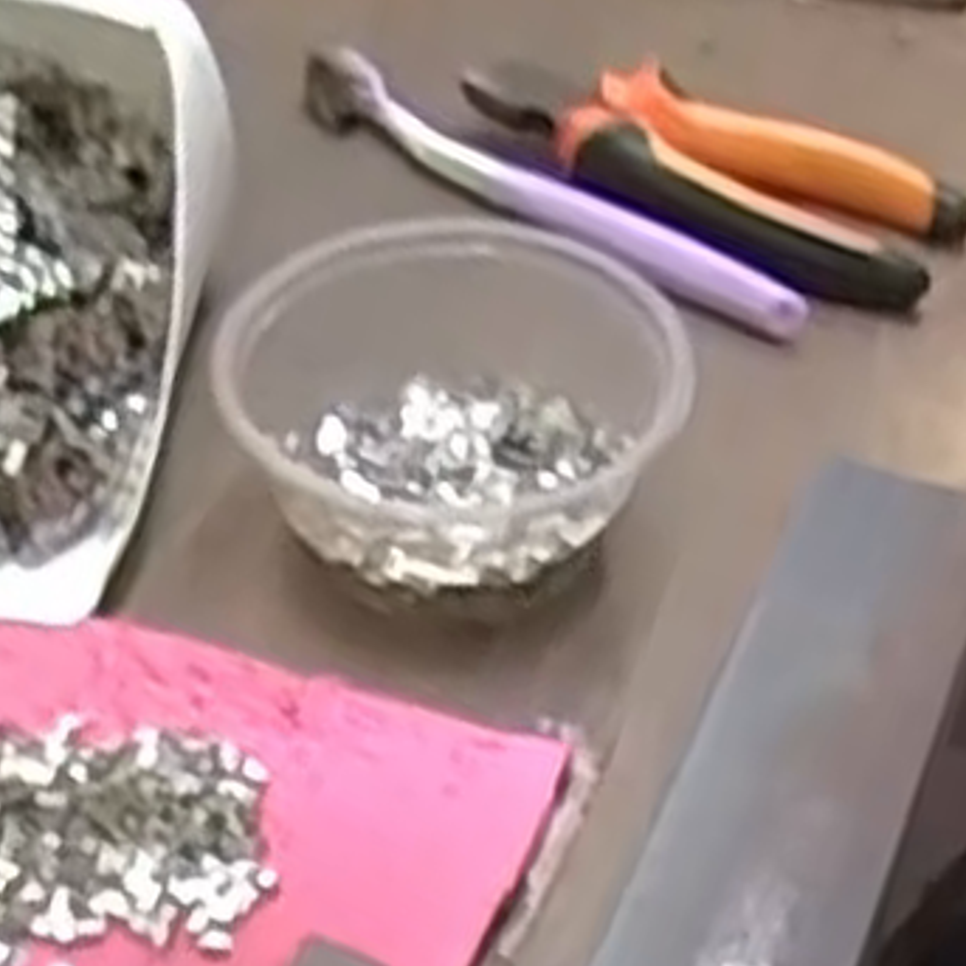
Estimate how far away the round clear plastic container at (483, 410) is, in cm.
49.7
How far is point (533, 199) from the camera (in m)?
0.590
